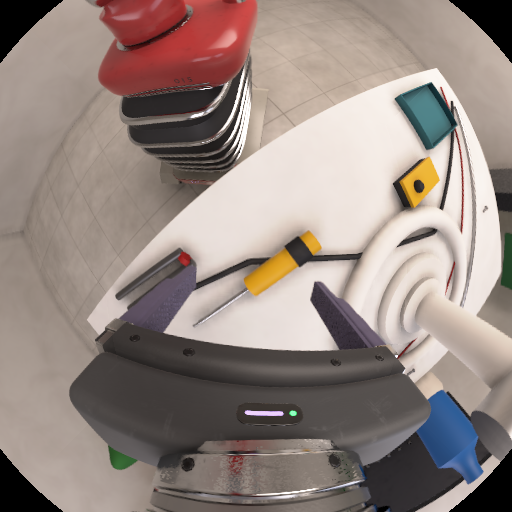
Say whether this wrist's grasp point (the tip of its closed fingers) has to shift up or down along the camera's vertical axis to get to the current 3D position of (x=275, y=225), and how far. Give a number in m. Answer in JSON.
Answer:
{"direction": "up", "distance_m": 0.085}

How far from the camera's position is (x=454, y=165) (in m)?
0.294

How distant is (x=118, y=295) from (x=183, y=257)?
19.9 centimetres

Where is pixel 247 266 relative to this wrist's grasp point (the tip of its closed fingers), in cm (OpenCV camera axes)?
(-1.4, -1.2, 14.5)

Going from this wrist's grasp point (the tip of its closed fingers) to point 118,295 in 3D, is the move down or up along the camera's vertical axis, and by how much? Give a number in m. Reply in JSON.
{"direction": "down", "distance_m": 0.057}

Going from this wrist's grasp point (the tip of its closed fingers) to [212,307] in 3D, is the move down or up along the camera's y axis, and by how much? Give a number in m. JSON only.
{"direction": "down", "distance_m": 0.072}

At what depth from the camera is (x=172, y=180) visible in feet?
2.908

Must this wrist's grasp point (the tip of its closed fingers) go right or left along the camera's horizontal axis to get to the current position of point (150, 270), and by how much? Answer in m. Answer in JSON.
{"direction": "left", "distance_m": 0.201}

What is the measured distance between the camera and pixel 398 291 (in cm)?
34.3

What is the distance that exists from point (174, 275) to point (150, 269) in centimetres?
5.3

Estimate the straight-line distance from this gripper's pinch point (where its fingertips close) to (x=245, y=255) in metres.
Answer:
0.146

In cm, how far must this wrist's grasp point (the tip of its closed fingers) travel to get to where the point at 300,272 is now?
17.1

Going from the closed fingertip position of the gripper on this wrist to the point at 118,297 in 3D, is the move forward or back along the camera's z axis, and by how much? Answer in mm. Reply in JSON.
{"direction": "forward", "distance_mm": 141}

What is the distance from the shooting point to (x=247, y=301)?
367mm

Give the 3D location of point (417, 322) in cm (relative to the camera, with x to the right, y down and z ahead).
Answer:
(38.1, 15.7, 32.4)

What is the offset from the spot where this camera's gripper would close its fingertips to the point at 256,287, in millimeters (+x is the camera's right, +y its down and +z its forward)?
(2, 22, 113)

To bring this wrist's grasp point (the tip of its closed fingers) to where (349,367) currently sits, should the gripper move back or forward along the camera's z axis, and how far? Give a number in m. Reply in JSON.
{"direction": "back", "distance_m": 0.143}

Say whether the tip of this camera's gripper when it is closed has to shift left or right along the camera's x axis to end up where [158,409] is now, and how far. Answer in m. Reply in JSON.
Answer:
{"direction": "left", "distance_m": 0.026}

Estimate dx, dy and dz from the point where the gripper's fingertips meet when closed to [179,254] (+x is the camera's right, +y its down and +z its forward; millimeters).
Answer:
(-134, -34, 117)
